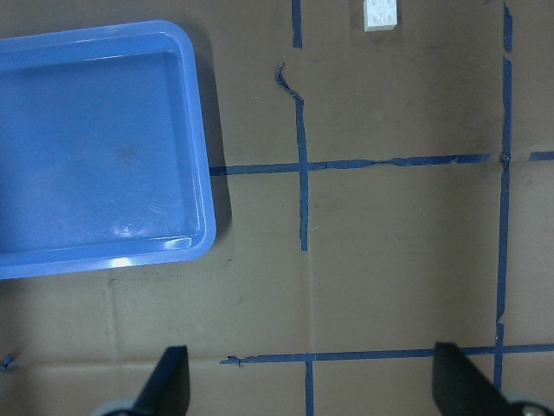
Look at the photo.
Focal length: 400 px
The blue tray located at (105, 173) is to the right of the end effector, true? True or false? False
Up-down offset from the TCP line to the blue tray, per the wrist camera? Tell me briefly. Jog 63 millimeters up.
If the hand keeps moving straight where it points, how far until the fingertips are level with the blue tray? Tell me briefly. 329 millimeters from the fingertips.
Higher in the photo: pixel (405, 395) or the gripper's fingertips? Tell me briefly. In the photo, the gripper's fingertips appear higher than pixel (405, 395).
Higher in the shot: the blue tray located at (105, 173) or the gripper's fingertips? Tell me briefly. In the shot, the blue tray located at (105, 173) appears higher than the gripper's fingertips.
